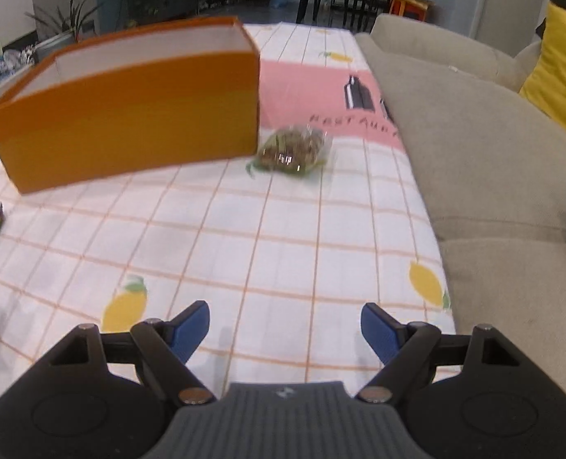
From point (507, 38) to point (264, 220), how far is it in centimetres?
288.4

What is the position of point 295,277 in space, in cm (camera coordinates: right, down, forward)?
(0.9, 3.6, 22.6)

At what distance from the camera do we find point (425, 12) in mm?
1919

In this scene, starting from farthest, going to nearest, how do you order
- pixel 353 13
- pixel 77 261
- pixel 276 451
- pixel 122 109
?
1. pixel 353 13
2. pixel 122 109
3. pixel 77 261
4. pixel 276 451

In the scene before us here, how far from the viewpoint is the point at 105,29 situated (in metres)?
2.024

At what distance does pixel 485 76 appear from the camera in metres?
0.767

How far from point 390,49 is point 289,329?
92.4 centimetres

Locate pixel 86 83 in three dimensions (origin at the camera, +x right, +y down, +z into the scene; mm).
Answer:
(-175, -131, 210)

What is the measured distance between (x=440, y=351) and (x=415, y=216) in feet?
0.721

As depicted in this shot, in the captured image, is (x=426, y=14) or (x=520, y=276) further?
(x=426, y=14)

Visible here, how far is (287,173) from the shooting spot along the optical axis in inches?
12.08

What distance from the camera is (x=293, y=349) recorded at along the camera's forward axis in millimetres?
189

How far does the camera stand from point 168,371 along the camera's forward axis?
6.4 cm

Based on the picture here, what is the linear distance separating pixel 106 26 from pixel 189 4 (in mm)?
1345

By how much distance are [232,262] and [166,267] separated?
0.171 feet

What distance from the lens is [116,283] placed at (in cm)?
21.1

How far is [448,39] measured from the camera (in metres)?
0.795

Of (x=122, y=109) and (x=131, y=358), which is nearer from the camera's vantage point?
(x=131, y=358)

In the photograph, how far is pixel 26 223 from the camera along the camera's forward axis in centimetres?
24.3

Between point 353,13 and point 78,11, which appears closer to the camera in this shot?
point 78,11

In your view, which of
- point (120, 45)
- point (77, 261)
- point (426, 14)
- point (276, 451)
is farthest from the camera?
point (426, 14)

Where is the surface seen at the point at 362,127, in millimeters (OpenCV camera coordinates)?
(103, -133, 378)

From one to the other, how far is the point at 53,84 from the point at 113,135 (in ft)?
0.791
